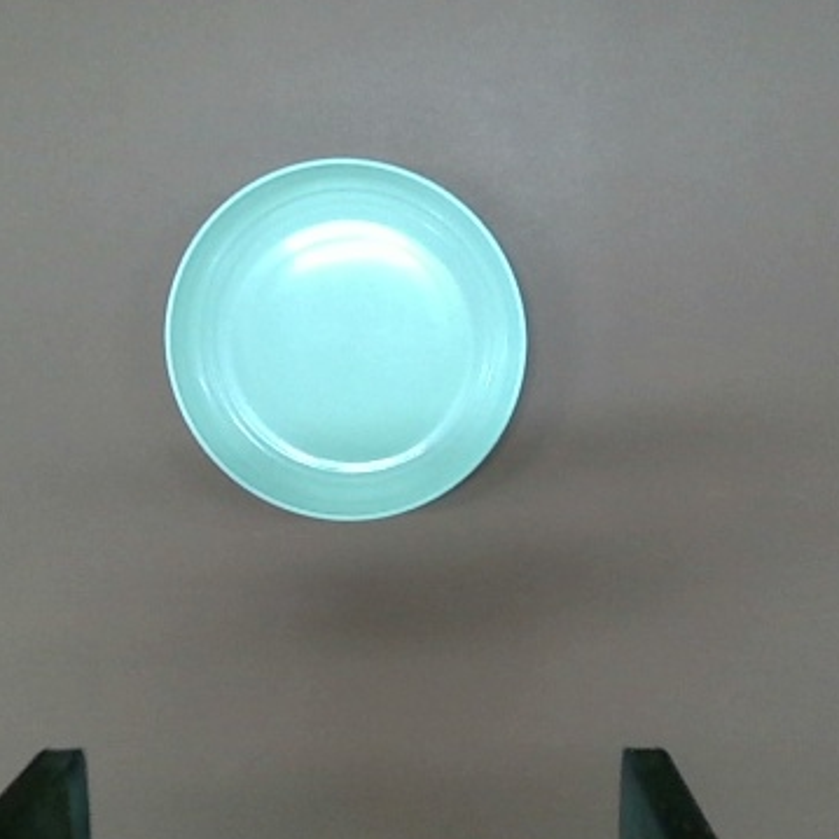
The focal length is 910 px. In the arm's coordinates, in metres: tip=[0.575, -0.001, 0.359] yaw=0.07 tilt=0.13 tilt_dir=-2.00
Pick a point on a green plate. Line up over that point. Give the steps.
Green plate: at (347, 321)
Going straight down, the gripper lands at: (433, 410)
Offset right in the picture ≈ -0.049 m
Offset up in the picture ≈ 0.052 m
Picture right, in the arm's axes = (cos(yaw), sin(yaw)) = (cos(0.07), sin(0.07)) = (0.998, 0.070)
Picture up, in the arm's axes = (-sin(yaw), cos(yaw)) = (-0.070, 0.998)
Move = offset right × picture right + offset up × picture up = -0.049 × (0.998, 0.070) + 0.052 × (-0.070, 0.998) = (-0.053, 0.048) m
Target = tip + move = (0.575, -0.001) + (-0.053, 0.048) = (0.522, 0.047) m
Length of the move = √((-0.053)² + 0.048²) = 0.072 m
Lined up before the move (within 0.02 m)? 0.072 ≥ 0.02, so no
